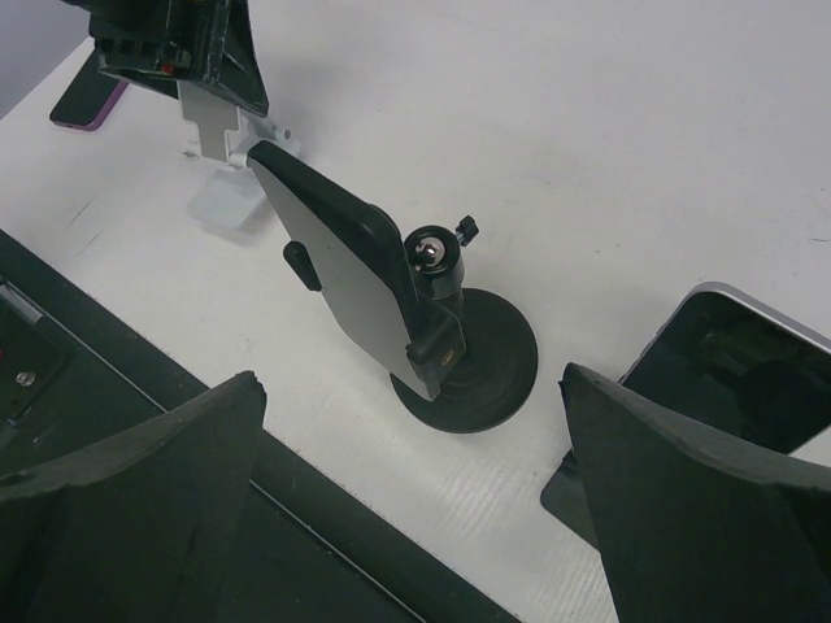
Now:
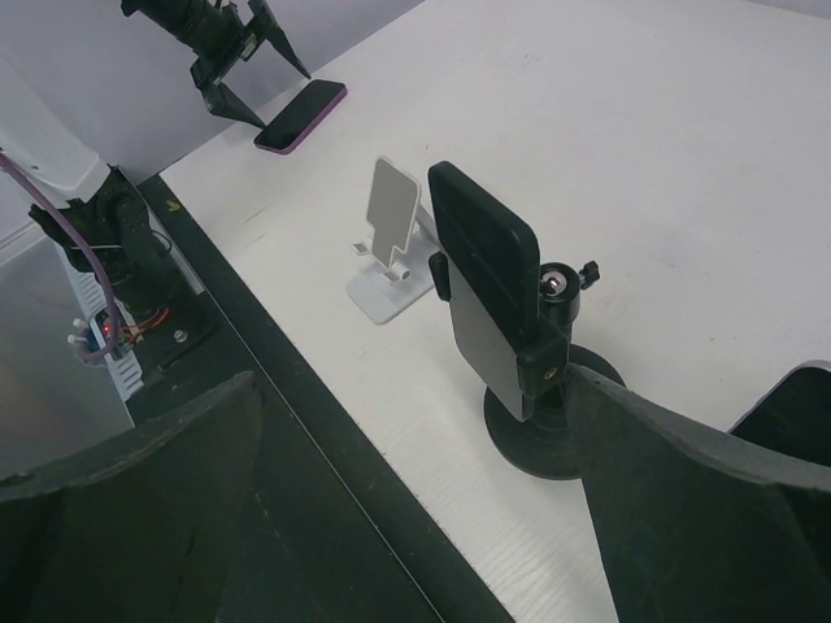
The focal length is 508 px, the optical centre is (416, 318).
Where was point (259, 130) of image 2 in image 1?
[52, 104]
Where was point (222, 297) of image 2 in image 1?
[69, 319]
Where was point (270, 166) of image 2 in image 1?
[80, 148]
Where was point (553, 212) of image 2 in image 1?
[418, 145]
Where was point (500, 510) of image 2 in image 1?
[431, 476]
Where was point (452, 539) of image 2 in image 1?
[389, 518]
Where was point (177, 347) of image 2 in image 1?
[25, 392]
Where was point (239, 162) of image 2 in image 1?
[40, 147]
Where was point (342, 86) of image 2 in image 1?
hidden
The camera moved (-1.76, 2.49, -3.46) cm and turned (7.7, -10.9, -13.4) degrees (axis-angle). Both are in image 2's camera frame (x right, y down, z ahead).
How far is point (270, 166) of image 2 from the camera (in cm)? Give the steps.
Same point in image 1: (80, 148)
Lens distortion: small
Corrected for the turn = (80, 148) rotated by (-7.7, 10.9, 13.4) degrees = (248, 179)
Parallax in x = 248 − 270 = -22 px
Pixels from centre = 248 − 416 = -168 px
Depth = (focal length × move right − pixels from centre × move ahead) / parallax = (508 × (-1.76) − (-168) × (-3.46)) / (-22) = (-894.08 − 581.28) / (-22) = -1475.36 / (-22) = 67.1 cm
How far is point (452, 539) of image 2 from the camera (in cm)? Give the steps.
Same point in image 1: (389, 518)
Lens distortion: small
Corrected for the turn = (389, 518) rotated by (-7.7, 10.9, 13.4) degrees = (430, 600)
Parallax in y = 600 − 539 = 61 px
Pixels from centre = 600 − 318 = 282 px
Depth = (focal length × move down − pixels from centre × move ahead) / parallax = (508 × 2.49 − 282 × (-3.46)) / 61 = (1264.92 − (-975.72)) / 61 = 2240.64 / 61 = 36.7 cm
